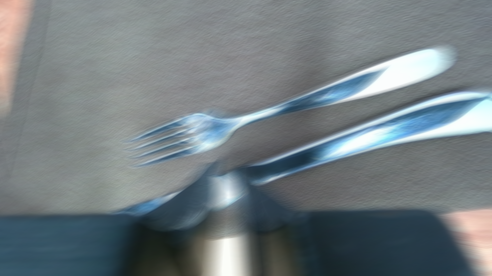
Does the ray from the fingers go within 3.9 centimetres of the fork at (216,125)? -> Yep.
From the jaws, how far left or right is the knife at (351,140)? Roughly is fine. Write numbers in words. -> Right by six centimetres.
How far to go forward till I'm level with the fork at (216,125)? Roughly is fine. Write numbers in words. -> Two centimetres.
